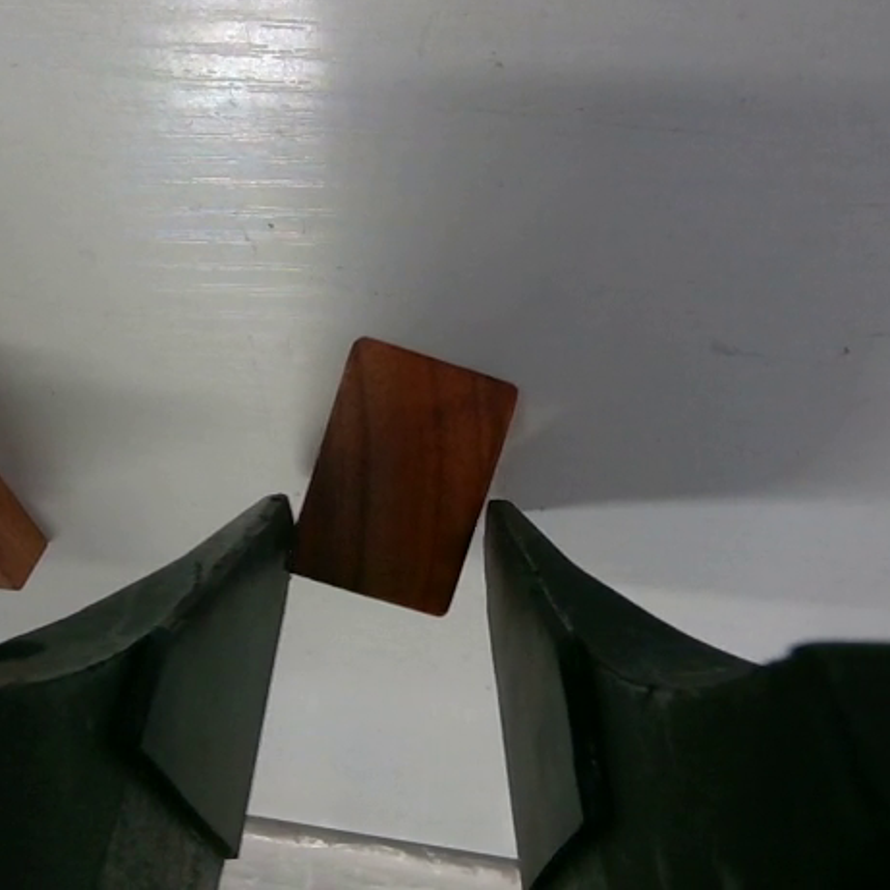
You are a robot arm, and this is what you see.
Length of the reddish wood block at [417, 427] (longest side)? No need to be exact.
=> Around 4 cm, longest side.
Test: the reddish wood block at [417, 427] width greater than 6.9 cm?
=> no
